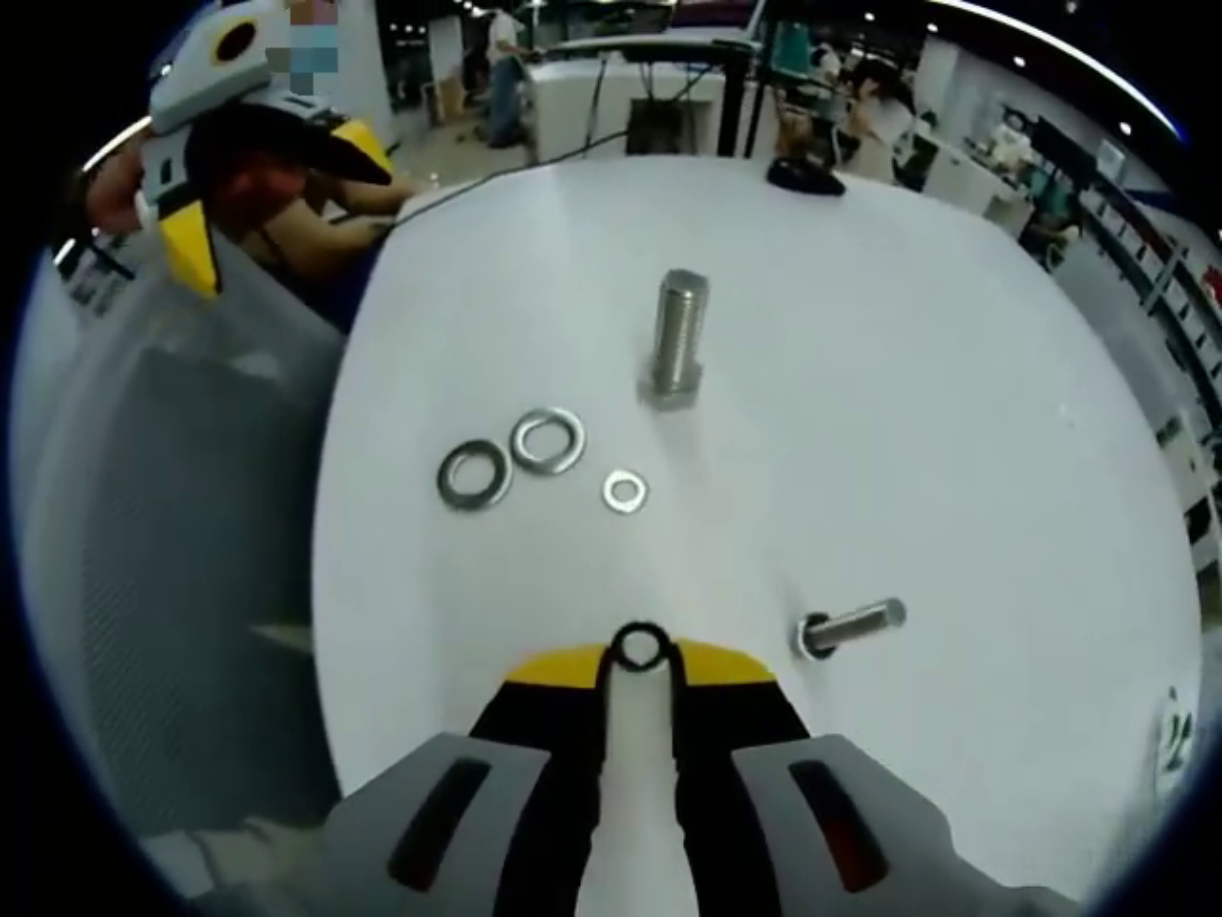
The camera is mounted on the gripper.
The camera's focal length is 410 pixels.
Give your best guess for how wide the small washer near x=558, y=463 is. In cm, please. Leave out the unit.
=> 3.5
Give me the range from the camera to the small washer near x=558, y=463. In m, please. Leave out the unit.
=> 0.180
